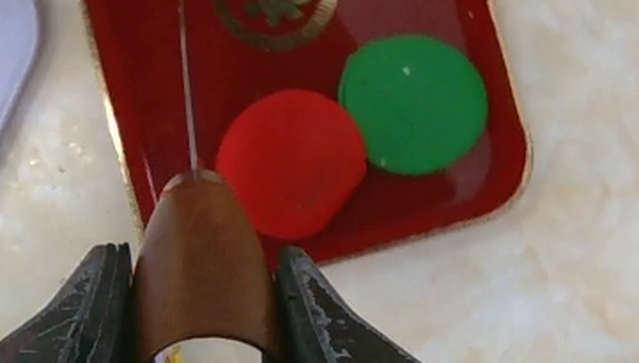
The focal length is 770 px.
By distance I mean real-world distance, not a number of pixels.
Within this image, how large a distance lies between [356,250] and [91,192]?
0.388 feet

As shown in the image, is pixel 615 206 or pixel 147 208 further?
pixel 615 206

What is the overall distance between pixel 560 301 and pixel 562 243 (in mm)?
26

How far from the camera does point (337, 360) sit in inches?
3.75

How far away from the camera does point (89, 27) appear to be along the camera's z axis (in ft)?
1.024

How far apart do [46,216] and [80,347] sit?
9.57 inches

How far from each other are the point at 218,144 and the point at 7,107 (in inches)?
3.60

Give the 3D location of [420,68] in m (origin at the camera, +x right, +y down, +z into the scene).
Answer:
(0.042, -0.049, 0.337)

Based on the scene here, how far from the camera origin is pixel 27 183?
1.049ft

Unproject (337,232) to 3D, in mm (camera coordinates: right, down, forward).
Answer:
(6, 22, 338)

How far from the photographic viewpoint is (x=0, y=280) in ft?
1.043

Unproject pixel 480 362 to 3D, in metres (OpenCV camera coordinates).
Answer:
(0.070, 0.080, 0.351)

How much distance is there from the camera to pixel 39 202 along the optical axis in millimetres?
321

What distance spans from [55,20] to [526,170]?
0.709ft

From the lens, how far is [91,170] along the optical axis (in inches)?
12.76

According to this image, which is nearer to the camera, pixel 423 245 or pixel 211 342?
pixel 211 342

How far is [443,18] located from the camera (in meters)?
0.348

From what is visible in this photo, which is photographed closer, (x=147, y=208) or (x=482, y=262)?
(x=147, y=208)

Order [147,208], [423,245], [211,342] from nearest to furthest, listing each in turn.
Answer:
[211,342]
[147,208]
[423,245]

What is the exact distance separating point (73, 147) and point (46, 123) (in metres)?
0.016

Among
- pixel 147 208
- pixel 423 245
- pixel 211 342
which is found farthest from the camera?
pixel 423 245

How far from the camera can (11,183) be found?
0.319 m

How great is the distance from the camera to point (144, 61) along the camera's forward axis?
0.326 metres
